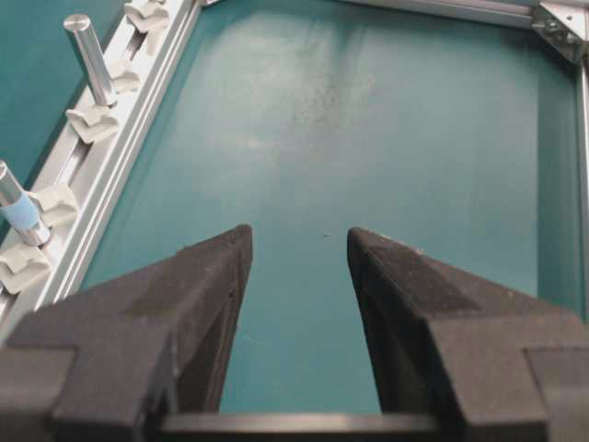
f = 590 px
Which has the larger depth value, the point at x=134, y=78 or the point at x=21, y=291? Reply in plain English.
The point at x=134, y=78 is more distant.

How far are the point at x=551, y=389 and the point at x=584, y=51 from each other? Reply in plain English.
Roughly 33.5 centimetres in a straight line.

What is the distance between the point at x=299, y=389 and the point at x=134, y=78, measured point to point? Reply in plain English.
I'd say 18.0 centimetres.

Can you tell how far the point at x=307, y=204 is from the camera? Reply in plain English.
Approximately 30.7 centimetres.

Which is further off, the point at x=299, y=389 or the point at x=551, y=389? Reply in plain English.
The point at x=299, y=389 is deeper.

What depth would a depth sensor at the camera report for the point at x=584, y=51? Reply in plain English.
The point at x=584, y=51 sits about 34.4 centimetres away.

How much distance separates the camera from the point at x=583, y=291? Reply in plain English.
I'd estimate 28.4 centimetres.

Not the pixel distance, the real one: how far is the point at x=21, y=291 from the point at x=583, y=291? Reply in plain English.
It's about 26.1 centimetres.

